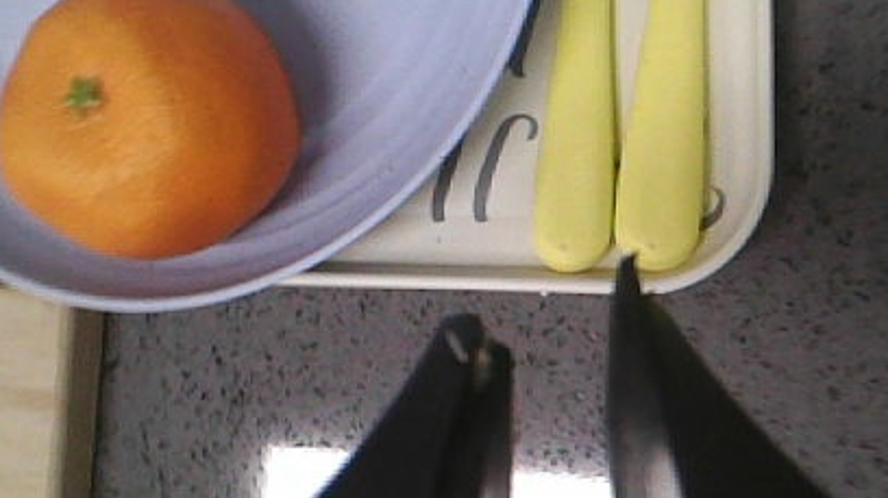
* **finger-to-orange gap:** 0.165 m
